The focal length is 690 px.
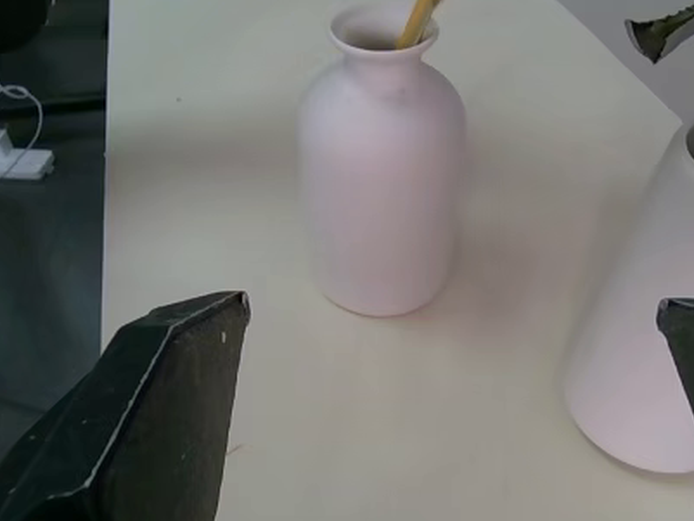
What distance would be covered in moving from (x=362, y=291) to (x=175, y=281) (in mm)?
103

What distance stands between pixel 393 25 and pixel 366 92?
0.122 feet

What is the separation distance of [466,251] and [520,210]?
50 mm

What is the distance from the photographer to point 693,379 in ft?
0.30

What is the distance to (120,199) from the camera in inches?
16.46

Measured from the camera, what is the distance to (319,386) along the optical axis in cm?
32.0

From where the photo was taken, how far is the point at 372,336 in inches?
13.39

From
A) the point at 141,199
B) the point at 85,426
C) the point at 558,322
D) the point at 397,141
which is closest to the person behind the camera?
the point at 85,426

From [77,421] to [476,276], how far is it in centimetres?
31.7

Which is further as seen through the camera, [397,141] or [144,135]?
[144,135]

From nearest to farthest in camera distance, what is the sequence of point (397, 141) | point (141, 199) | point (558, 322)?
1. point (397, 141)
2. point (558, 322)
3. point (141, 199)

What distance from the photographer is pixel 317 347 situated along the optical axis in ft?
1.10

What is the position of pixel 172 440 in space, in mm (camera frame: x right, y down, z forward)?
(-18, 19, 73)

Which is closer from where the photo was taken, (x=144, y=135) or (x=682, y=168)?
(x=682, y=168)

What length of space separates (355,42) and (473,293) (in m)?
0.15

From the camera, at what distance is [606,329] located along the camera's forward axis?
0.877ft

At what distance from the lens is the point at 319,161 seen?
0.30m

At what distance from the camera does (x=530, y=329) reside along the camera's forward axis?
341mm

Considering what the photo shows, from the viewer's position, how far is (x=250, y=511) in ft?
0.91

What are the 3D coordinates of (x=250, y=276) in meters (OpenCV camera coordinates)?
(-0.051, 0.008, 0.369)

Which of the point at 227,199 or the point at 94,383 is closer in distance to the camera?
the point at 94,383

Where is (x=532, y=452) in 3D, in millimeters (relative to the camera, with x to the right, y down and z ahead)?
(81, 84, 294)

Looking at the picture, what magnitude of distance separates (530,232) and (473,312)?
7.1 cm
